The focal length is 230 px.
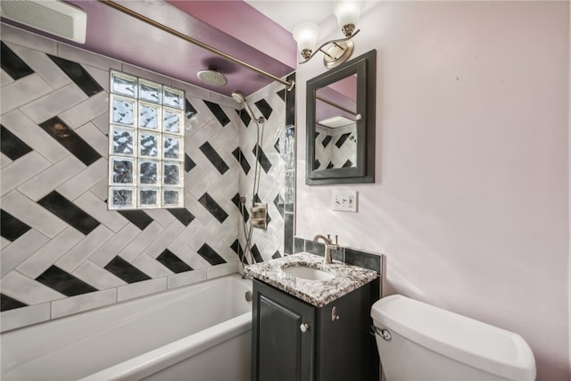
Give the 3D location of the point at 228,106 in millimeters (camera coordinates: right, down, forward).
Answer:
(-521, -771, 2088)

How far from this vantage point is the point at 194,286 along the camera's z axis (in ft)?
6.07

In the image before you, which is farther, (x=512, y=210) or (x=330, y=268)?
(x=330, y=268)

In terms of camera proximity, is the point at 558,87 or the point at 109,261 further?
the point at 109,261

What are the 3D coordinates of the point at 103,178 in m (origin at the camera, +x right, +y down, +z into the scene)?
(-1.20, -0.08, 1.49)

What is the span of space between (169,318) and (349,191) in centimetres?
161

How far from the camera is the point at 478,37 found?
0.88m

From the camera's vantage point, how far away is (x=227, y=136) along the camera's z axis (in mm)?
2080

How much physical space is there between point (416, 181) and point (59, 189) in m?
1.97

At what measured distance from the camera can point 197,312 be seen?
1.83 metres

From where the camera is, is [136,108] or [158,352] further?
[136,108]

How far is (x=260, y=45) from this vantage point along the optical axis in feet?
4.54

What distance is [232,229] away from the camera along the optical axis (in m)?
2.14

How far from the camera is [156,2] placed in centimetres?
103

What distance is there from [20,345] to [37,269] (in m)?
0.39

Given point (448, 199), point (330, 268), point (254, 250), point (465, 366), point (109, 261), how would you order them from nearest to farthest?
point (465, 366) → point (448, 199) → point (330, 268) → point (109, 261) → point (254, 250)

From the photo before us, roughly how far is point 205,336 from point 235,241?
1.06 metres

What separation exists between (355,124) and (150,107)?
1.49 m

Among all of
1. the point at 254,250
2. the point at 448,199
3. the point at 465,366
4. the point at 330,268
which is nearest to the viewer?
the point at 465,366

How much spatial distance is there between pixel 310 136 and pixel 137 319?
5.68 feet

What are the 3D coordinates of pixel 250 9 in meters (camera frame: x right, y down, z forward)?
(-0.20, -1.05, 1.32)

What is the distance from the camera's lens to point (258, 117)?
1.97m

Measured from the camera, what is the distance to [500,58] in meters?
0.83
